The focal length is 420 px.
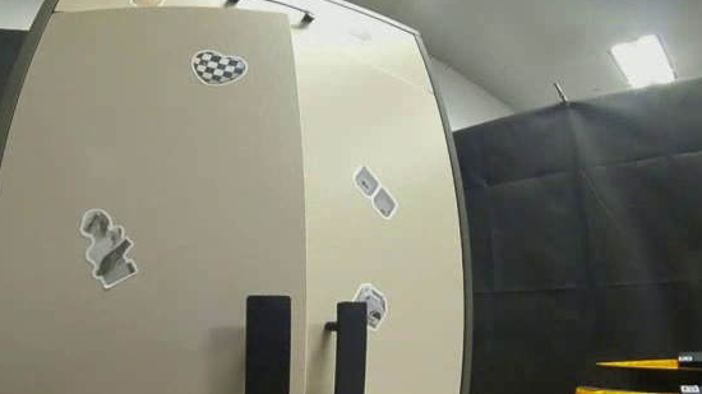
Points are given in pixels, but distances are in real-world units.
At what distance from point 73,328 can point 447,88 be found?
242.6 cm

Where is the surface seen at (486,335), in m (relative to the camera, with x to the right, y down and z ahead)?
(0.457, 0.455, 1.186)

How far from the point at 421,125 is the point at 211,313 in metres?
0.412

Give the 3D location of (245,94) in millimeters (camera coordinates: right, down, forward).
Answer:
(-79, -97, 319)

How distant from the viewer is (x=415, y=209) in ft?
1.593

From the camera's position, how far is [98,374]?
203mm

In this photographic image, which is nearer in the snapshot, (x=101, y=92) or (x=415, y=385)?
(x=101, y=92)

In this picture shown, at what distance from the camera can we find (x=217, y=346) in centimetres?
24.2

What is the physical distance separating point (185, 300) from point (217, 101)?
0.585ft

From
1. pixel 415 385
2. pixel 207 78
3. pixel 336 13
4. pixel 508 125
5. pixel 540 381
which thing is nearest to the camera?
pixel 207 78

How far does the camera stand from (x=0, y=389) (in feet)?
0.548

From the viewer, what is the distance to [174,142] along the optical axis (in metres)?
0.281

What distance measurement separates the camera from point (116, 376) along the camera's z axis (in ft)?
0.680

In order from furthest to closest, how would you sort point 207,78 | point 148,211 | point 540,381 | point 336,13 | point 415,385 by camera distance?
point 540,381 → point 336,13 → point 415,385 → point 207,78 → point 148,211

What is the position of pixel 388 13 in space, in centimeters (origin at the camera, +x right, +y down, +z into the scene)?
(27.1, -107.1, 192.4)

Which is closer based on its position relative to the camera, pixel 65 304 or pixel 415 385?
pixel 65 304

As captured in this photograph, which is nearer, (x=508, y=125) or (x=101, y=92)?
(x=101, y=92)

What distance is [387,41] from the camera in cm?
59.7

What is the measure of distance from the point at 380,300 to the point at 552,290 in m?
0.912

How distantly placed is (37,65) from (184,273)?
0.254 m

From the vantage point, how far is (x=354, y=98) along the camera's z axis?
0.504 m

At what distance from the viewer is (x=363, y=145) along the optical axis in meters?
0.479

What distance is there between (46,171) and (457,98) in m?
2.397
